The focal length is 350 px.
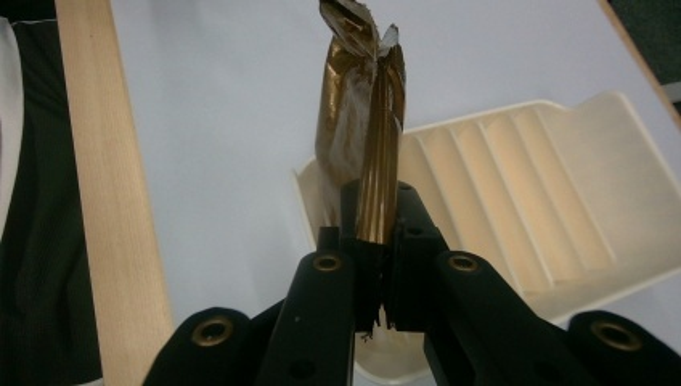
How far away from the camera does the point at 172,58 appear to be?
311mm

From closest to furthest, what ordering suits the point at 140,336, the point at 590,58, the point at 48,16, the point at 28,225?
the point at 140,336 → the point at 28,225 → the point at 590,58 → the point at 48,16

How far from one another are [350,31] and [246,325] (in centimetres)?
8.3

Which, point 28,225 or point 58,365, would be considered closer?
point 58,365

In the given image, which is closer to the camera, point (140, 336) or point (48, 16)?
point (140, 336)

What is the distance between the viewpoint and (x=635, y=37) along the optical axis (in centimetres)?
128.6

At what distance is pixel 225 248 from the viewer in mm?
269

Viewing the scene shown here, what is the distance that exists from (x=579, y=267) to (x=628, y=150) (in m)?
0.090

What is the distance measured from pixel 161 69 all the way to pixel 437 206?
263 mm

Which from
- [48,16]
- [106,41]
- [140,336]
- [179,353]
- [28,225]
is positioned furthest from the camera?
[48,16]

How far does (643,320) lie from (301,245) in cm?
29.1

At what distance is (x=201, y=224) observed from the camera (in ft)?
0.893

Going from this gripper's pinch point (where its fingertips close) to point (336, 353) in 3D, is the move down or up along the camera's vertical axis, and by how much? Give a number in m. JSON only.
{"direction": "down", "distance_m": 0.017}

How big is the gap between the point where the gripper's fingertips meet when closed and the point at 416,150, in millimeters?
151

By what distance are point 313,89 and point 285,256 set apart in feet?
0.498

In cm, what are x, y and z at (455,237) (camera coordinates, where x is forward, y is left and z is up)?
(22.8, -7.5, -2.9)

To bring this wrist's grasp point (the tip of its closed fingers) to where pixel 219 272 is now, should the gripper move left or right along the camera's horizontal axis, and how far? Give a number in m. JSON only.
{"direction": "left", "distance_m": 0.100}

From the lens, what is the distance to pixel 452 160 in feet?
0.817

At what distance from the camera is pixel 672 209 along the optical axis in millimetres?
225

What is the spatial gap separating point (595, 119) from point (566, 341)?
262 millimetres

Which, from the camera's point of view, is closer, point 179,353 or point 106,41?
point 179,353

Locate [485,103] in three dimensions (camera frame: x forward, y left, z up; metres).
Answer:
(0.335, -0.141, 0.085)

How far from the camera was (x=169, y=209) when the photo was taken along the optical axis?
27.3 centimetres

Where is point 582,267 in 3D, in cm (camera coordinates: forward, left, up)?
(23.3, -16.3, -5.1)

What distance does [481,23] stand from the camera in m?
0.364

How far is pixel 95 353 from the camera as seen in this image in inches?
10.78

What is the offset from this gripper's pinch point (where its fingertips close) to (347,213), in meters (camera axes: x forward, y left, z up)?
(-0.021, 0.007, 0.001)
